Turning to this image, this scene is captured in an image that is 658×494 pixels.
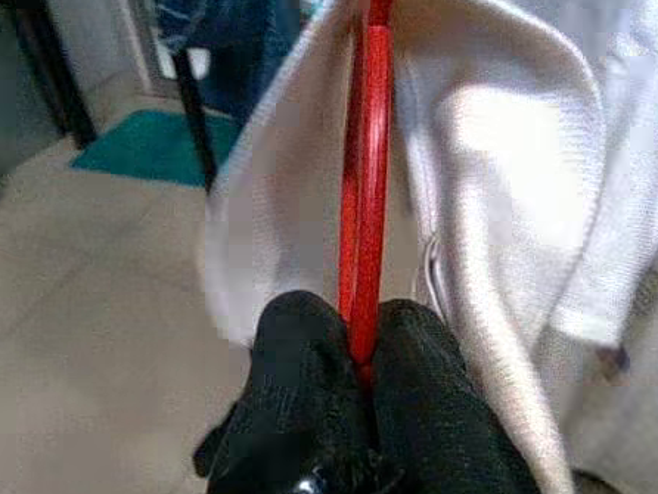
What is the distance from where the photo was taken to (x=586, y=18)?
0.370 m

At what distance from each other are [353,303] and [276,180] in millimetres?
45

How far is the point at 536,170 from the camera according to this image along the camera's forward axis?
0.116 m

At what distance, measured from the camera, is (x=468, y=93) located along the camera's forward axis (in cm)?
11.8

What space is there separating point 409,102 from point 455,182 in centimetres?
1.8

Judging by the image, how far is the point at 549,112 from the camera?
0.114 m

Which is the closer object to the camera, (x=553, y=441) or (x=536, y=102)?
(x=553, y=441)

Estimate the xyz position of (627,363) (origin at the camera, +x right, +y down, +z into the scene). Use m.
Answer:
(0.281, 0.111, 0.576)

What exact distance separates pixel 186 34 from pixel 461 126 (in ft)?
1.356

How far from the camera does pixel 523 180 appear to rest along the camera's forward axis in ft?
0.383

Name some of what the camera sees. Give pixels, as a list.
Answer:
- red hanger (366, 196)

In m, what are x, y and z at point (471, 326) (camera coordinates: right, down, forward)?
(0.024, 0.013, 0.101)

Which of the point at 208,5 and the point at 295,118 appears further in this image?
the point at 208,5

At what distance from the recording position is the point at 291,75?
11.3 centimetres

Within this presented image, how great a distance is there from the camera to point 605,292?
38.4 cm

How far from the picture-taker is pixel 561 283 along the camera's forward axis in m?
0.114

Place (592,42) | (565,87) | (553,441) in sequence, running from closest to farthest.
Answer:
(553,441)
(565,87)
(592,42)

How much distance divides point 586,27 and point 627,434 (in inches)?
17.56
